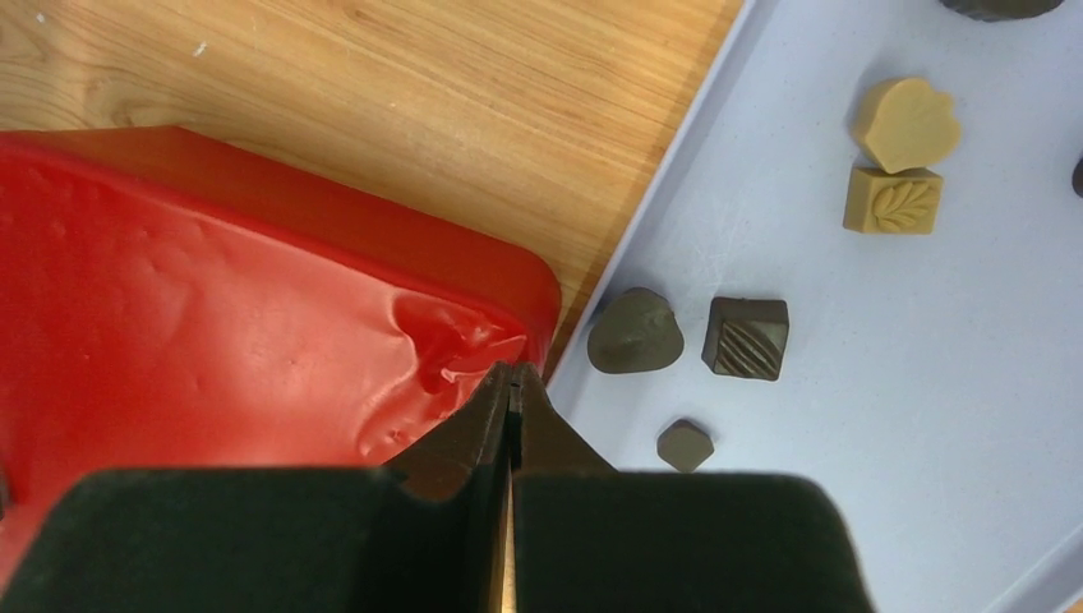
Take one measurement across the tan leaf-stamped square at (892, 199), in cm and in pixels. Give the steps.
True size ≈ 1.8 cm
Opposite edges: (891, 232), (893, 173)
Size in the image = √((893 − 891)² + (232 − 173)²) = 59 px
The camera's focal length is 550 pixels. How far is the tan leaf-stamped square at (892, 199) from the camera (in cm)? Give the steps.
Distance from the camera = focal length × true size / size in the image = 550 × 1.8 / 59 = 16.8 cm
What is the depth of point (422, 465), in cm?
7.9
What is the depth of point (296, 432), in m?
0.169
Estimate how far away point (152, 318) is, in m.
0.162
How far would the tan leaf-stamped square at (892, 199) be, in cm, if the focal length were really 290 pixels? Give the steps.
Distance from the camera = focal length × true size / size in the image = 290 × 1.8 / 59 = 8.8 cm
